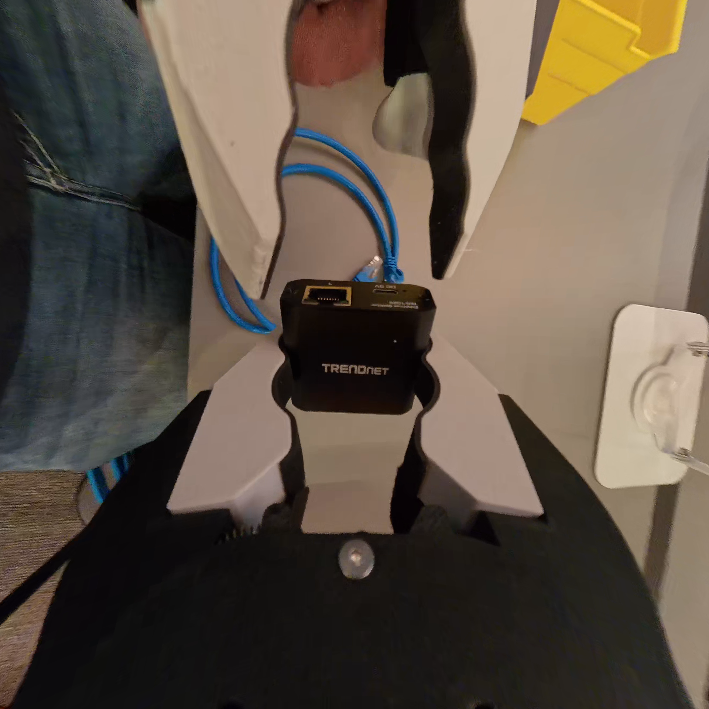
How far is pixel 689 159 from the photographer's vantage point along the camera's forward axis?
36.5 centimetres

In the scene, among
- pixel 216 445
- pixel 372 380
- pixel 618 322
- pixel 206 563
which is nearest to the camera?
pixel 206 563

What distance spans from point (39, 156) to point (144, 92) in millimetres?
97

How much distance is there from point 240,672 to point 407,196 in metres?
0.308

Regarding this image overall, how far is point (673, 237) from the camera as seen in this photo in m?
0.368

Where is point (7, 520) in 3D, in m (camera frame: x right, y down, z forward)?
(-0.912, 0.435, 0.782)

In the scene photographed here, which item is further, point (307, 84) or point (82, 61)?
point (82, 61)

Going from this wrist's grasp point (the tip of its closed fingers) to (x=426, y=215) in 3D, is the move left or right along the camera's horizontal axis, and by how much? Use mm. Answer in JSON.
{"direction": "right", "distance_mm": 68}

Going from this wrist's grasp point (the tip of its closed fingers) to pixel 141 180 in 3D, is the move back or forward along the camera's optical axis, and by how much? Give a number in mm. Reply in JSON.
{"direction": "forward", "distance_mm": 114}

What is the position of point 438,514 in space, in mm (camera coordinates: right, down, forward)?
(17, 32, 59)

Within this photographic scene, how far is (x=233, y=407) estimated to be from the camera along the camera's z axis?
0.084 metres

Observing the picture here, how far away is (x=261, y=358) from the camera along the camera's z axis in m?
0.105

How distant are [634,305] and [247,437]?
466 millimetres

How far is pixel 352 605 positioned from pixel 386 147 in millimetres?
145

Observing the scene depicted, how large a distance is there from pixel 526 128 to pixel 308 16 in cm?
30.3

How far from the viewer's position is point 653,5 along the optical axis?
221 millimetres

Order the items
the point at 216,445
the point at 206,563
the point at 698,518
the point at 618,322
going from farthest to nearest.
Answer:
the point at 698,518 > the point at 618,322 > the point at 216,445 > the point at 206,563

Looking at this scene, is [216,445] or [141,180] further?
[141,180]

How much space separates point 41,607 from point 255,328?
1.198 meters

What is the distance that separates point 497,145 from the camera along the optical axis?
0.092 m

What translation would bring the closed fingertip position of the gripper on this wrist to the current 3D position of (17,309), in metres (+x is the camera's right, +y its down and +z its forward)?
(-0.240, -0.018, 0.059)

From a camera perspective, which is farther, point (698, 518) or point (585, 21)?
point (698, 518)

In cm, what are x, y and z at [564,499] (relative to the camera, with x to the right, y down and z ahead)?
(4.4, 3.1, 6.3)

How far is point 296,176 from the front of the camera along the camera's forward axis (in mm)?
249

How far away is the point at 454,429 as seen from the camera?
7.9 centimetres

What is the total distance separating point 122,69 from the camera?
0.758 feet

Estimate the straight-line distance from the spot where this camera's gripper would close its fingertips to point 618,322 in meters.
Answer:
0.371
